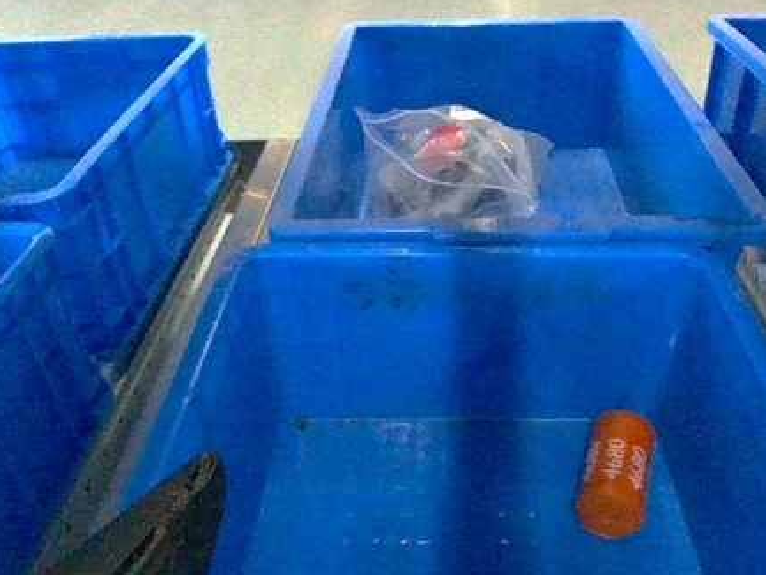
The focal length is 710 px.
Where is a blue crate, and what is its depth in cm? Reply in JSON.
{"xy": [639, 170], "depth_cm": 75.9}
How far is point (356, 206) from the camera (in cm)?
71.3
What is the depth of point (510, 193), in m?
0.723
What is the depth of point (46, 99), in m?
0.909
